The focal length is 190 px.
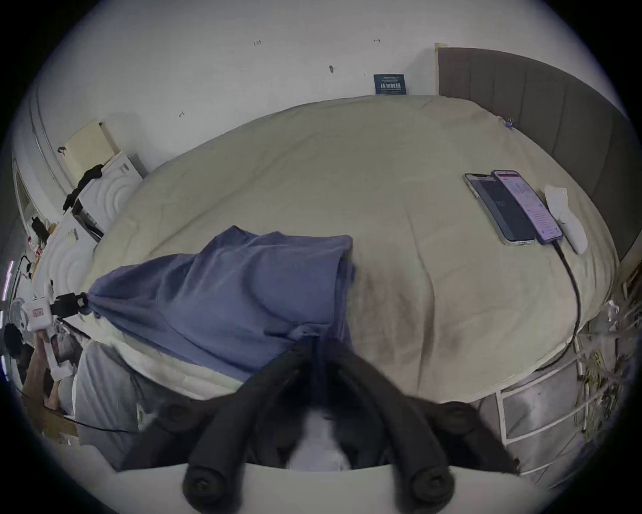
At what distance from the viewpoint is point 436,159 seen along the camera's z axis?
272 mm

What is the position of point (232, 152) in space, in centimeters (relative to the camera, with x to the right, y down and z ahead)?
(-23.0, -27.4, 41.3)

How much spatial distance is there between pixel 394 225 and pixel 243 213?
214 mm

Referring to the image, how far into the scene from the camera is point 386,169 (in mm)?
272

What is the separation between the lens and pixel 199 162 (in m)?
0.440

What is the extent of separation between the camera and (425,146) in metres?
0.295

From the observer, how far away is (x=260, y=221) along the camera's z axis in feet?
0.833

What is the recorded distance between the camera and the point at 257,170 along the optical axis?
32.7 cm

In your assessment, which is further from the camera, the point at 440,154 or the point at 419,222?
the point at 440,154

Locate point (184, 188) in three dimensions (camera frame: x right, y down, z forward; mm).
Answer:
(-329, -165, 361)

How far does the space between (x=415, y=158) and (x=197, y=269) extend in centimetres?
37.0

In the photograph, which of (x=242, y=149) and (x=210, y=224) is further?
(x=242, y=149)

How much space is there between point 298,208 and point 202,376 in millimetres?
240

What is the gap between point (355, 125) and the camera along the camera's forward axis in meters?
0.381

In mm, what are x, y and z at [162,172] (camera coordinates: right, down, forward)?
(-606, -323, 512)

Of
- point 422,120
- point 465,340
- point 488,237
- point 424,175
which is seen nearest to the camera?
point 465,340

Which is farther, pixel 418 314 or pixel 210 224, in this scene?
pixel 210 224

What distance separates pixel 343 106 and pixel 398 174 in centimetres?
46.3

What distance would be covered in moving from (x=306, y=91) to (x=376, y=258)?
43.29 inches

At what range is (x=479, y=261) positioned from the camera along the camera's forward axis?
0.172 m

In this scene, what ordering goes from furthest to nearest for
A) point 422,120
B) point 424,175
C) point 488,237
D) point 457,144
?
1. point 422,120
2. point 457,144
3. point 424,175
4. point 488,237

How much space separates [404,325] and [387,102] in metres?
0.735

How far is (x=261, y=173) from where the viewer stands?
31.8cm
